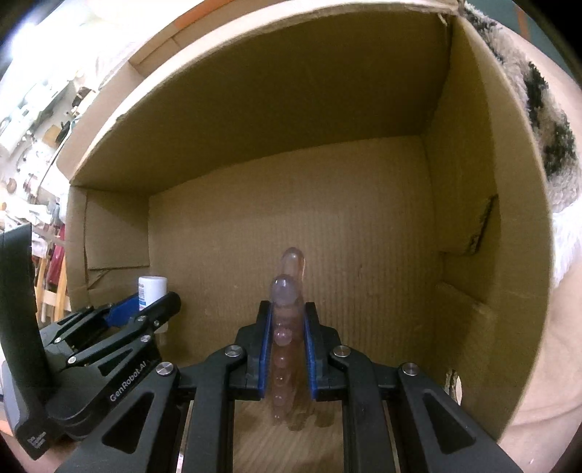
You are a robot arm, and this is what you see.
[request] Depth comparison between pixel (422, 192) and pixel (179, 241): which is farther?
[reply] pixel (179, 241)
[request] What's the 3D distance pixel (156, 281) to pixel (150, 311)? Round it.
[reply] 0.03m
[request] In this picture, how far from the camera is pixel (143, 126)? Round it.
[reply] 0.09m
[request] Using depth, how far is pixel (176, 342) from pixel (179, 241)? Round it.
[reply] 0.10m
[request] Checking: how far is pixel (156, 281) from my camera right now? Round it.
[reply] 0.15m
